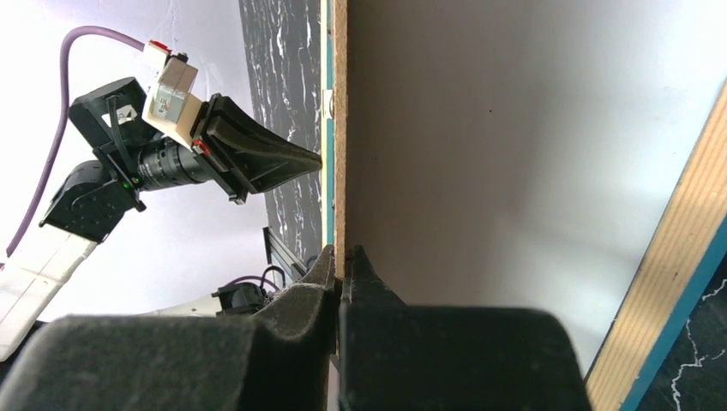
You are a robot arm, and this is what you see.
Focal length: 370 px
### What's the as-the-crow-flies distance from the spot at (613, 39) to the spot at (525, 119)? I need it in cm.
5.2 centimetres

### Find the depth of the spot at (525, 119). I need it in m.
0.193 metres

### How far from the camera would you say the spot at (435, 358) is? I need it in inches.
1.2 inches

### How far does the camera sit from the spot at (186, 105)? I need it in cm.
33.6 centimetres

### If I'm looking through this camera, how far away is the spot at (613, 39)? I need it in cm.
14.9 centimetres

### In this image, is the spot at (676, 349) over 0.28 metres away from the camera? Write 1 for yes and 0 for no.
0

